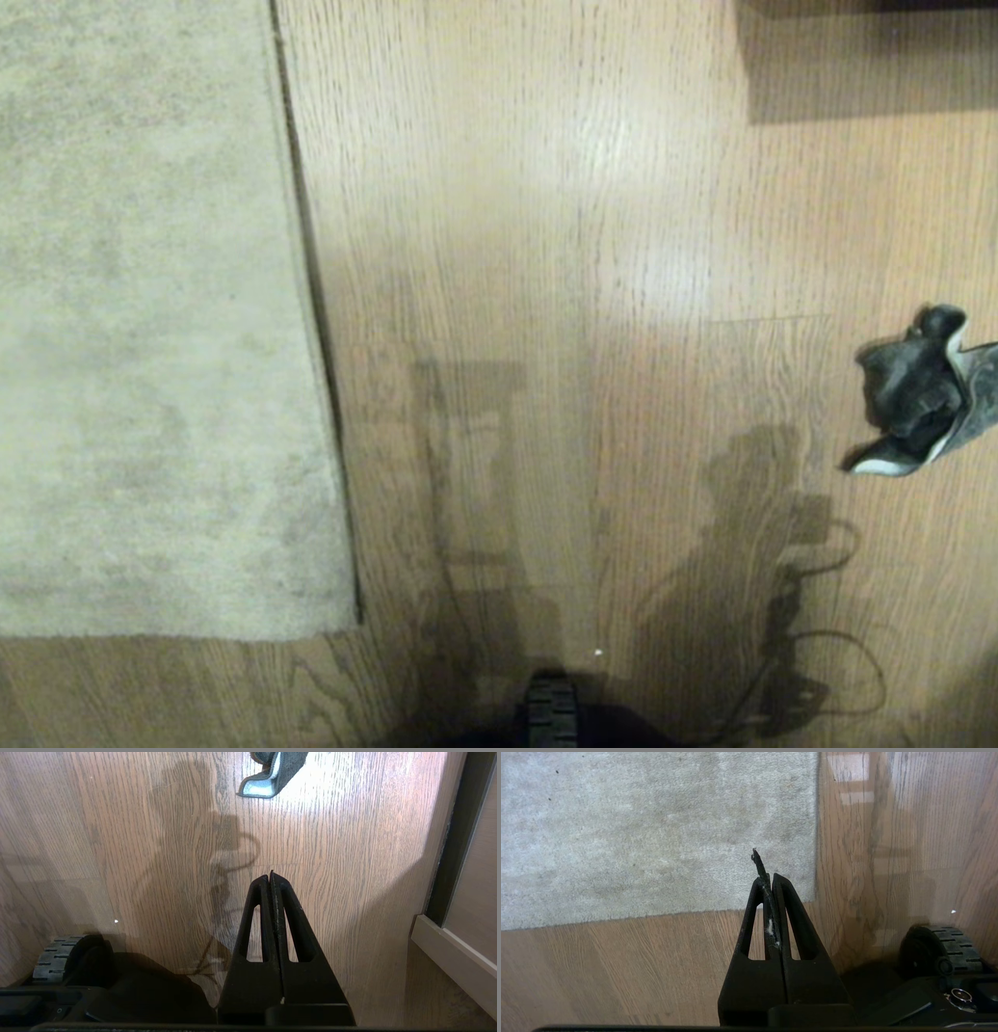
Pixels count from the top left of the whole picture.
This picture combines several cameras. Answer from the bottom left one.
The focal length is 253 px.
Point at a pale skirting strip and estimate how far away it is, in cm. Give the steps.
Position in the image: (450, 962)
Opposite edges: (449, 976), (475, 949)
Apparent size = √((475 − 449)² + (976 − 949)²) = 37 px
Physical size ≈ 6.2 cm
Depth = focal length × physical size ÷ apparent size = 253 × 6.2 ÷ 37 = 42.4 cm
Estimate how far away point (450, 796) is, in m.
0.411
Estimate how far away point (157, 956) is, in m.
0.534
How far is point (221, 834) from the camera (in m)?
0.436
